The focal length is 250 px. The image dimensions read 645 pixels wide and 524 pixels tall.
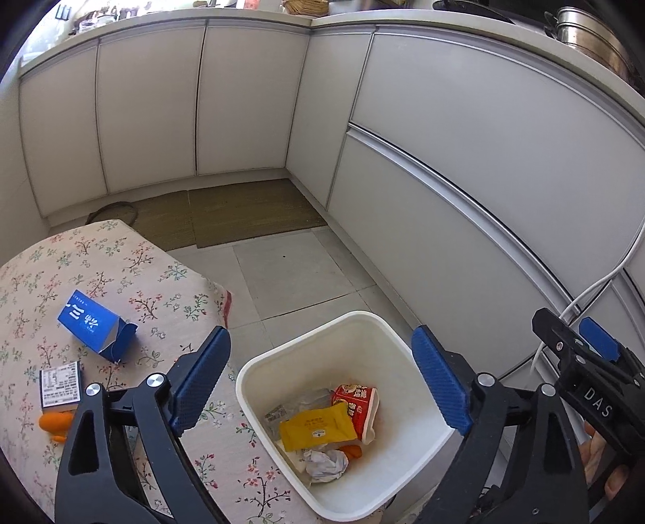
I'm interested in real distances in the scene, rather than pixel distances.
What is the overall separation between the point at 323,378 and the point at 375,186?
1.564 ft

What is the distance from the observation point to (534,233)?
0.978 ft

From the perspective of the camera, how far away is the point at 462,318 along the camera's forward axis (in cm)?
46.4

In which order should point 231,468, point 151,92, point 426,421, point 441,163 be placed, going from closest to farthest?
point 231,468
point 426,421
point 441,163
point 151,92

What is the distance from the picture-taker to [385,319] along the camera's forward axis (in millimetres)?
682

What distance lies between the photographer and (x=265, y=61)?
67.5cm

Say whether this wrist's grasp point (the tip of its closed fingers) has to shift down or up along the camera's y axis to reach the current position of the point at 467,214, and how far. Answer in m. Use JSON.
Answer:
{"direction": "up", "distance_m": 0.128}

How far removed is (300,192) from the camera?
1.08m

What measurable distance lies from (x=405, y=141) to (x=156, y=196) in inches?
37.99

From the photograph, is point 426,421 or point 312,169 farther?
point 312,169

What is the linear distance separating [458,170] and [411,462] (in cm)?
49.7

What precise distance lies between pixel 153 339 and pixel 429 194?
55.1 cm

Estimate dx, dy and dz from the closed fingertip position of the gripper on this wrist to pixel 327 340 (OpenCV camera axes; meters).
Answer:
(0.007, 0.070, 0.199)

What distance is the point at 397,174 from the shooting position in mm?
545

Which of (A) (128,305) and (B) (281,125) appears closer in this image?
(A) (128,305)

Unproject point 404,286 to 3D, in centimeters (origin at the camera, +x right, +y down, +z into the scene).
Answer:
(20.8, 5.8, 60.9)

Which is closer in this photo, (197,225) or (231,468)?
(231,468)

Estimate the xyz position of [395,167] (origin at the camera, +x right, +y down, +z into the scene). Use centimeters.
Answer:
(17.3, -23.0, 54.5)

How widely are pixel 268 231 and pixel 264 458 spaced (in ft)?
2.43

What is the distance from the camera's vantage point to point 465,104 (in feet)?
1.11

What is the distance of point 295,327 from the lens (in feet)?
2.00

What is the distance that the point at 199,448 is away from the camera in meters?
0.17

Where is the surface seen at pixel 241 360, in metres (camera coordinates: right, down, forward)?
(-0.184, 0.220, 0.515)

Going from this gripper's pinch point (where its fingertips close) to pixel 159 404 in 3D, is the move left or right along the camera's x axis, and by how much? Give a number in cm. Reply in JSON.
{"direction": "left", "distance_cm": 5.1}

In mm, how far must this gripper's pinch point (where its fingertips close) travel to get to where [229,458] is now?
188

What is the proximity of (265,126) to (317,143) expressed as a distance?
0.864 feet

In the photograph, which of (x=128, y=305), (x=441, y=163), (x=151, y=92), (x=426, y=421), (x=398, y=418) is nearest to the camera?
(x=128, y=305)
